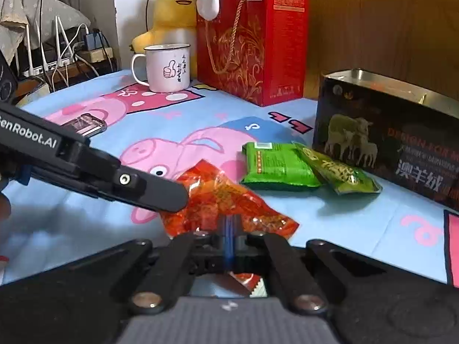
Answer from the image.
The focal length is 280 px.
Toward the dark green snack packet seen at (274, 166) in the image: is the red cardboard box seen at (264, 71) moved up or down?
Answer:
down
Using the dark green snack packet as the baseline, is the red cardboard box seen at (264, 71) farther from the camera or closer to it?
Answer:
farther
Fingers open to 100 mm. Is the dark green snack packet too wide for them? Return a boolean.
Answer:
false
